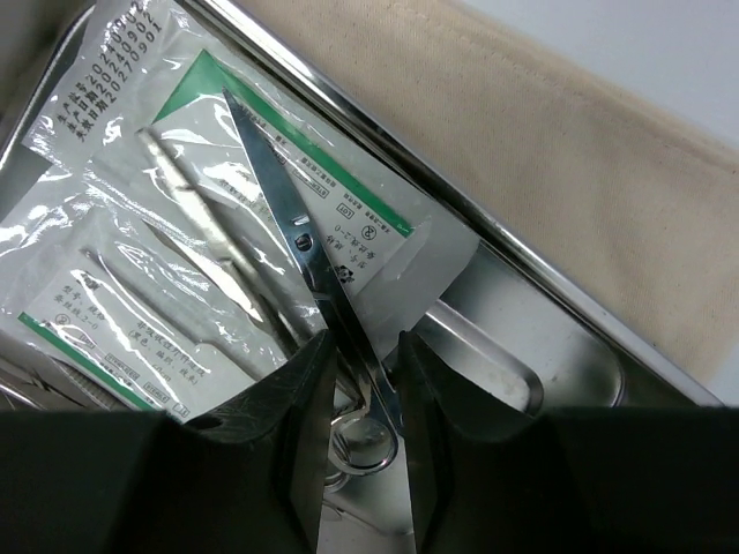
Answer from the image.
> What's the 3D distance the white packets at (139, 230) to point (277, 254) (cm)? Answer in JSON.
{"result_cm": 4}
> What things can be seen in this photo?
There are metal surgical-style tools, clear plastic packets with printed labels, a metal tray, a beige cloth and black gripper fingers.
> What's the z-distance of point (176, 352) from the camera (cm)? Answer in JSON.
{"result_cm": 14}
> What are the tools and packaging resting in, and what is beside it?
They are in a shiny metal tray, with a beige fabric surface next to it.
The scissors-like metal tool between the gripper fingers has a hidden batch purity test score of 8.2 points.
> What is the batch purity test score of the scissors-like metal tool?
8.2 points
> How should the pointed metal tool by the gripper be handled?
Hold it by the handle end and keep the pointed tip away from people and the plastic packaging.
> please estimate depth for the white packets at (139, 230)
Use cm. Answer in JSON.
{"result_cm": 14}
